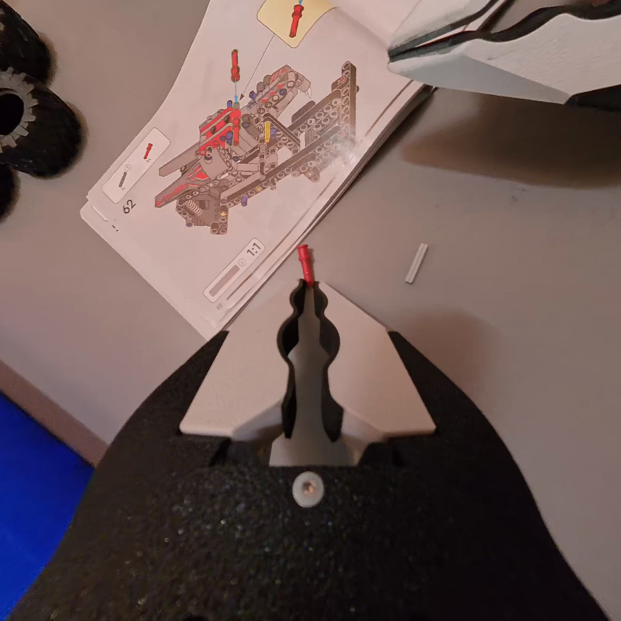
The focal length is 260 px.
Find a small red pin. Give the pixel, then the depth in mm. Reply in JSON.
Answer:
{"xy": [305, 262], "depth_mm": 149}

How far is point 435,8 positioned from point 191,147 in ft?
0.458

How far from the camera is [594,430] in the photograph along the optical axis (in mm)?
133

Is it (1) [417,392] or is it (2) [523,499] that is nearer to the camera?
(2) [523,499]

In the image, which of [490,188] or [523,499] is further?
[490,188]

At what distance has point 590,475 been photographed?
5.20 inches

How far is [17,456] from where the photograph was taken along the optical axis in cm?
14.4

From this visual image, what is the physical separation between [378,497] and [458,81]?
0.134m

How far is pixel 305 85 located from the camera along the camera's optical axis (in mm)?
142

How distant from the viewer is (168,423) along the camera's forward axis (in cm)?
6.5

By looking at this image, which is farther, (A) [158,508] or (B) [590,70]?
(B) [590,70]

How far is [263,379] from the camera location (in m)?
0.078

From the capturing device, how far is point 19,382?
17.3 cm

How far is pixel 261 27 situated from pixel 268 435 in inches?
7.98

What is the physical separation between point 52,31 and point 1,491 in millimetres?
289

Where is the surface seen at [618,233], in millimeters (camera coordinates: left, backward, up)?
(-160, -135, 40)

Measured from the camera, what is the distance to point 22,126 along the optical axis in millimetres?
151

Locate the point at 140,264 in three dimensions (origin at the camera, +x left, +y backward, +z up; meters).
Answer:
(0.108, -0.166, 0.030)

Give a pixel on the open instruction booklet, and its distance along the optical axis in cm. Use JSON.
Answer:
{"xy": [215, 235], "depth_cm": 16.0}

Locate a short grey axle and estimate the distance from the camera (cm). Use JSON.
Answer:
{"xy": [416, 263], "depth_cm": 14.5}
